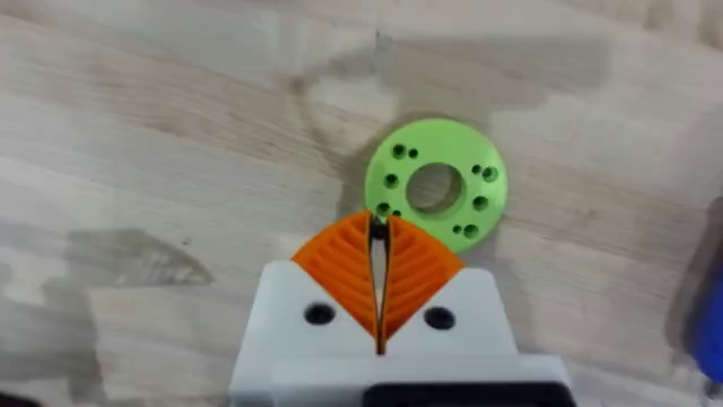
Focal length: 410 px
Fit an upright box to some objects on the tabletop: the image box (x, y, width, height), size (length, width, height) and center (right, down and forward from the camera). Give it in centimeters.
1. green ring with holes: [365, 119, 142, 133], [8.9, 7.3, 2.1], [4.9, -1.5, 26.2] cm

